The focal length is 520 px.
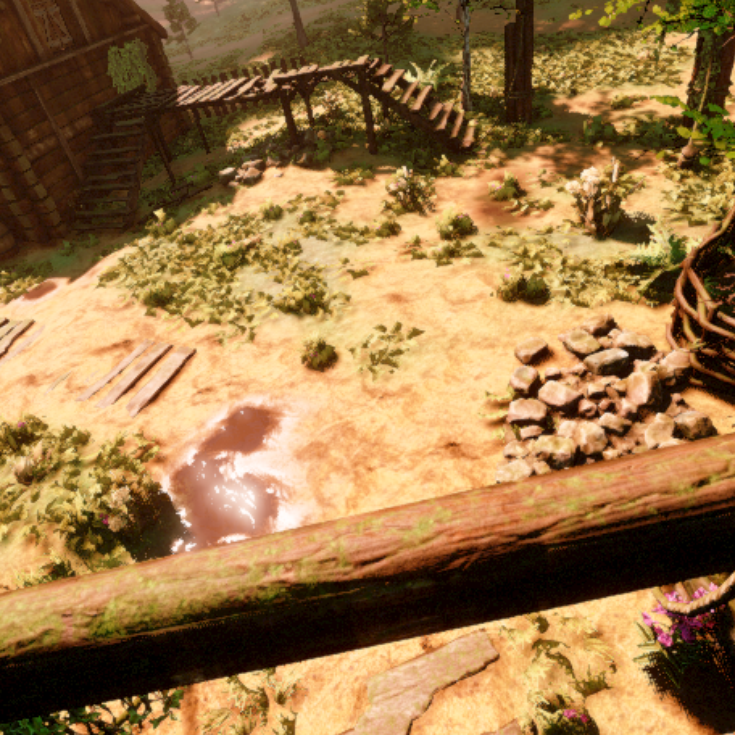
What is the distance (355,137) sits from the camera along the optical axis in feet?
42.0

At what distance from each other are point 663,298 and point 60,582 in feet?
24.7

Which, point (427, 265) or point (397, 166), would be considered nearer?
point (427, 265)

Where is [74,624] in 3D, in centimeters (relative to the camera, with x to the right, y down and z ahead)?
(-73, 63, 130)

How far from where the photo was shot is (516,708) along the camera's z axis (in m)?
4.21

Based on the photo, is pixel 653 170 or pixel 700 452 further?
pixel 653 170

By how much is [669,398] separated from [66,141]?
48.9 feet

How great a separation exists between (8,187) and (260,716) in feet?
41.6

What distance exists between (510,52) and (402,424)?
9778 mm

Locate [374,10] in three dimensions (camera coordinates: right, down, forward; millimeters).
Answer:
(233, -11330, 15244)

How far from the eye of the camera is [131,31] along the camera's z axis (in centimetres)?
1481

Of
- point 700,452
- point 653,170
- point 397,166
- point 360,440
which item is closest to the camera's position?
point 700,452

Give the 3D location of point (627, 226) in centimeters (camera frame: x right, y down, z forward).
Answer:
(426, -237, 865)

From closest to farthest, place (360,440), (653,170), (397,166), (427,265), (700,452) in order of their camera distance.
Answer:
(700,452) < (360,440) < (427,265) < (653,170) < (397,166)

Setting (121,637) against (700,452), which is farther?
(700,452)

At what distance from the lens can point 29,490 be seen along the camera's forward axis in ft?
19.9

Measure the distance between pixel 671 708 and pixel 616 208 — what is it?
6629 millimetres

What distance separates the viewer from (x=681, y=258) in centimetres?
737

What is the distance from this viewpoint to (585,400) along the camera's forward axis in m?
5.78

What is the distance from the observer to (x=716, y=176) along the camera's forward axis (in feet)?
31.1

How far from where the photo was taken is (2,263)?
476 inches

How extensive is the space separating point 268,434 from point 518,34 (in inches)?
411

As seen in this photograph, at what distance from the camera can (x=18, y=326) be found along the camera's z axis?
9486 mm
